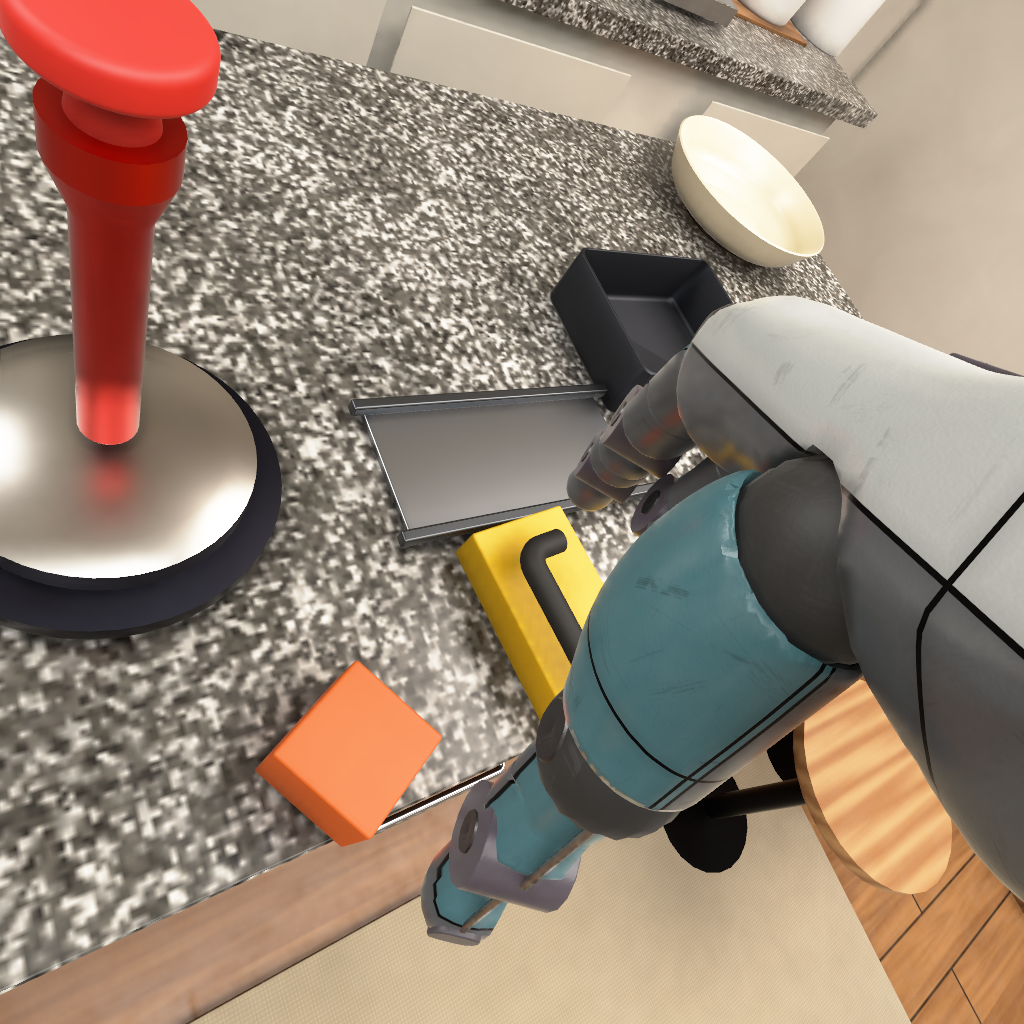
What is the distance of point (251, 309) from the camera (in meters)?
0.473

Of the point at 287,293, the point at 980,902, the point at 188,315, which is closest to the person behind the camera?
the point at 188,315

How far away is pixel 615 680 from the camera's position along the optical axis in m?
0.108

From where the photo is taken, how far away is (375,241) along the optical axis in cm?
56.6

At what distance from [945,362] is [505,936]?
1373mm

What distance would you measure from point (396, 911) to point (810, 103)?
1867 mm

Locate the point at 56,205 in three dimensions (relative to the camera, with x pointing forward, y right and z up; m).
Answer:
(0.438, -0.296, 0.199)

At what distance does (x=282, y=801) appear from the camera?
0.341m

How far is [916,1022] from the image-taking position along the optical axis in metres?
1.572

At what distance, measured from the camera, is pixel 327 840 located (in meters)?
0.343

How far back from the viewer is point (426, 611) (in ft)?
1.406

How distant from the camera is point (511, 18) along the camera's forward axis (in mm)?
1124

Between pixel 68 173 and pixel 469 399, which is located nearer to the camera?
pixel 68 173

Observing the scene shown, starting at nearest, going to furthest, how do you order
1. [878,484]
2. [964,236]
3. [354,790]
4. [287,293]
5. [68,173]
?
[878,484] → [68,173] → [354,790] → [287,293] → [964,236]

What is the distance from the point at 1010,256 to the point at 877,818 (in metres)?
2.049

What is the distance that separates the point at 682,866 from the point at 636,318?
124.4 centimetres

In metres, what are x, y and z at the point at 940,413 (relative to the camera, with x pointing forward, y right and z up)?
(0.081, 0.051, 0.012)

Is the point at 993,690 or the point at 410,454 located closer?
the point at 993,690

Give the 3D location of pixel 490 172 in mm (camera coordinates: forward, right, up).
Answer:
(696, -22, 350)

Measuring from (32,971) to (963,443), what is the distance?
0.366 metres

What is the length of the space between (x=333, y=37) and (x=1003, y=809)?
1201 mm

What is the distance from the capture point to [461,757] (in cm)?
39.5

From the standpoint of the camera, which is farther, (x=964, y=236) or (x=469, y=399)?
(x=964, y=236)
